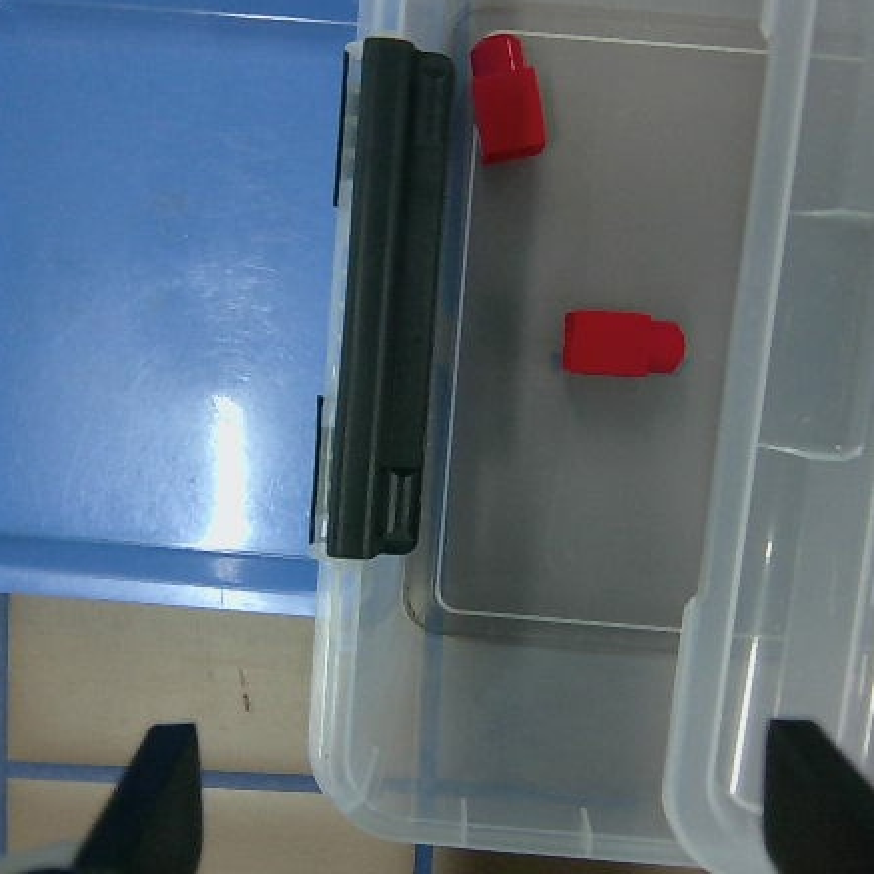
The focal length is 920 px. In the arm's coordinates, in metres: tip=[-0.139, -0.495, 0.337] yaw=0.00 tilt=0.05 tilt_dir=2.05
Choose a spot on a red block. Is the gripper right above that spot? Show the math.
Red block: pixel (603, 344)
Spot straight below the gripper: (454, 467)
Gap right in the image ≈ 0.074 m
Gap up in the image ≈ 0.065 m
Image right, in the arm's axes = (cos(yaw), sin(yaw)) = (cos(0.00), sin(0.00)) = (1.000, 0.000)
Image up, in the arm's axes = (-sin(yaw), cos(yaw)) = (0.000, 1.000)
Move = gap right · image right + gap up · image up = 0.074 · (1.000, 0.000) + 0.065 · (0.000, 1.000) = (0.074, 0.065) m
Goal = tip + move = (-0.139, -0.495) + (0.074, 0.065) = (-0.065, -0.430) m
Length of the move = √(0.074² + 0.065²) = 0.098 m
Lined up (within 0.02 m)? 0.098 ≥ 0.02, so no
